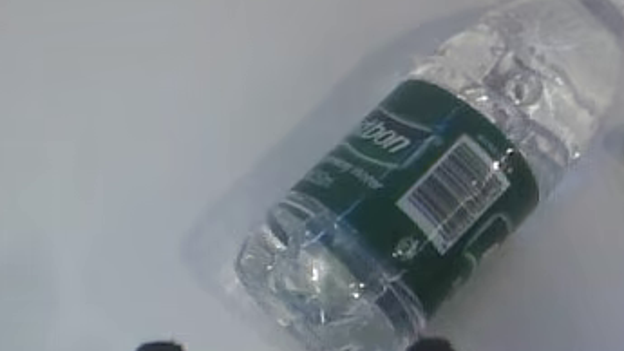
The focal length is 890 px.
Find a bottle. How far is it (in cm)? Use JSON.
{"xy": [402, 210], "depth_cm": 25.8}
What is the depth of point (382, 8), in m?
0.345
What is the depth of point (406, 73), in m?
0.336
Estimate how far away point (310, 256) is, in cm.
25.8
